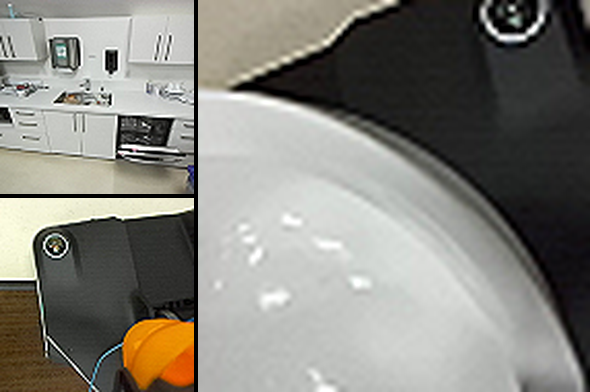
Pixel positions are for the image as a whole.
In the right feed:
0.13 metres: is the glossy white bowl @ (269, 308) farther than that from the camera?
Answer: Yes
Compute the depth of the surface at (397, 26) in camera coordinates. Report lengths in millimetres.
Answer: 497 millimetres, roughly.
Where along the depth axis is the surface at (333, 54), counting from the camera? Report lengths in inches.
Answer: Roughly 21.4 inches from the viewpoint.
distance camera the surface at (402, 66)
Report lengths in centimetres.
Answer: It's 49.9 centimetres away.
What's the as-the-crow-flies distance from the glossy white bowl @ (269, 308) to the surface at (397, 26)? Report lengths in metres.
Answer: 0.371 metres or so.
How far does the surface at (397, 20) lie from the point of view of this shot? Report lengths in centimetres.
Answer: It's about 49.5 centimetres away.
